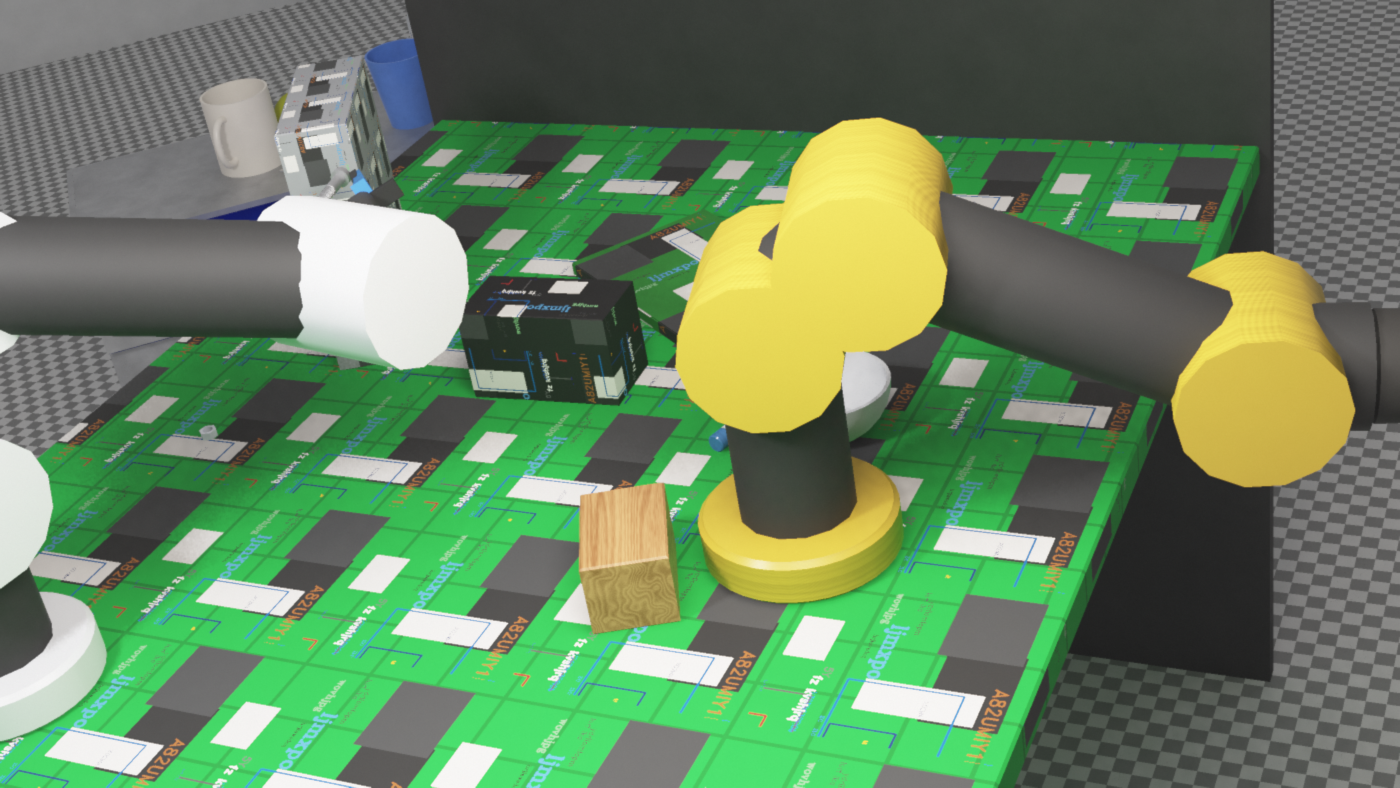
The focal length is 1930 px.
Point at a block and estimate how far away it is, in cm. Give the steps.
Location: (628, 558)
Opposite edges: (579, 565), (675, 551)
Size in the image = sqrt((675 - 579)^2 + (565 - 551)^2) = 97 px
Real size ≈ 6.5 cm
Distance from the camera = focal length * real size / size in the image = 1930 * 6.5 / 97 = 129.3 cm
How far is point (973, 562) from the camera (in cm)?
132.0
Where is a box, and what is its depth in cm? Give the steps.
Location: (553, 339)
Opposite edges: (551, 401), (555, 278)
Size in the image = sqrt((555 - 551)^2 + (401 - 278)^2) = 123 px
Real size ≈ 10.1 cm
Distance from the camera = focal length * real size / size in the image = 1930 * 10.1 / 123 = 158.5 cm
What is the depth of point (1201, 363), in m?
1.190
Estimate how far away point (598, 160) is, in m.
2.006
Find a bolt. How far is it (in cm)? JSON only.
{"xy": [336, 182], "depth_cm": 154.9}
